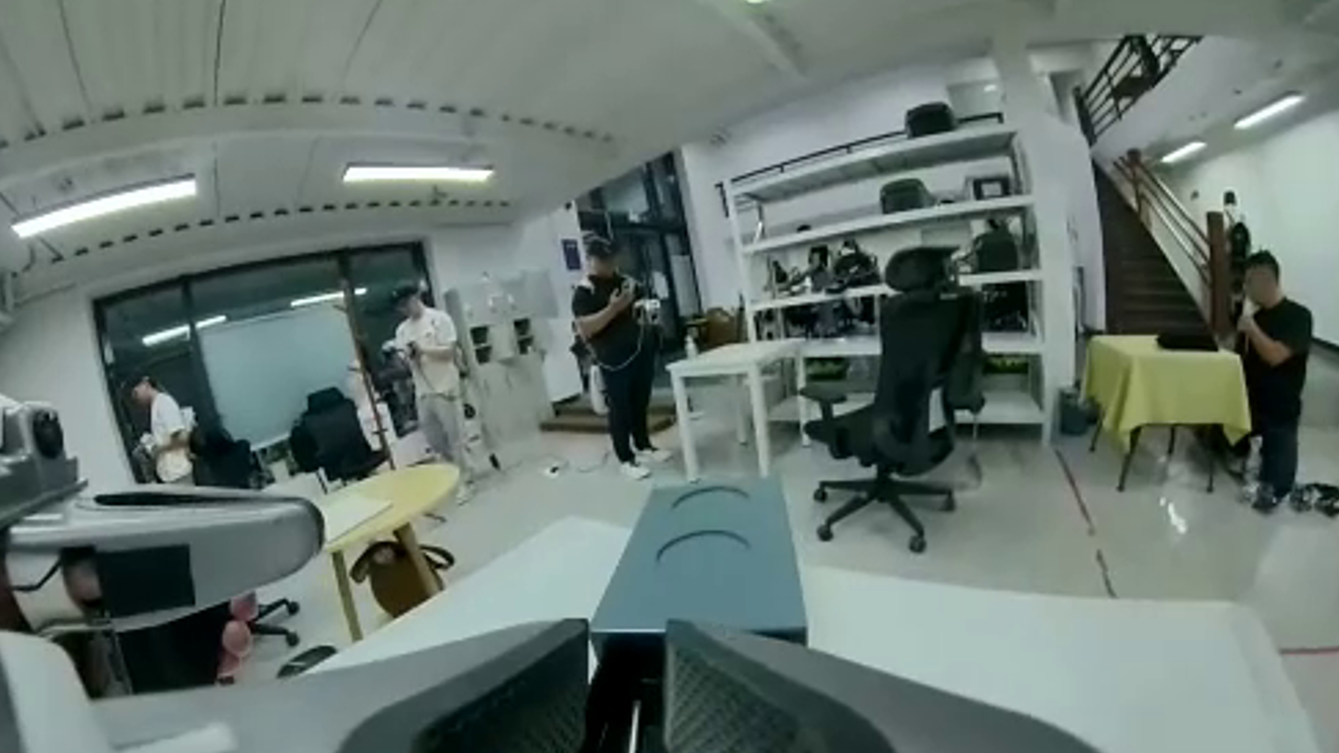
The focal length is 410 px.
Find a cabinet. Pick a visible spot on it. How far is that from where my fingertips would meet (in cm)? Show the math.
Where the fingertips would meet: at (606, 619), depth ≈ 10.7 cm
Cabinet: at (705, 548), depth ≈ 34.3 cm
Ahead = object depth - fingertip depth = 34.3 - 10.7 = 23.6 cm
Right of the fingertips ≈ 6.9 cm
Down from the fingertips ≈ 5.2 cm
Distance = √(ahead² + right² + down²) = √(23.6² + 6.9² + 5.2²) = 25.1 cm
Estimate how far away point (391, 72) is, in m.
1.80
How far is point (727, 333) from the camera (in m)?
6.99
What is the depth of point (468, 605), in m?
0.43
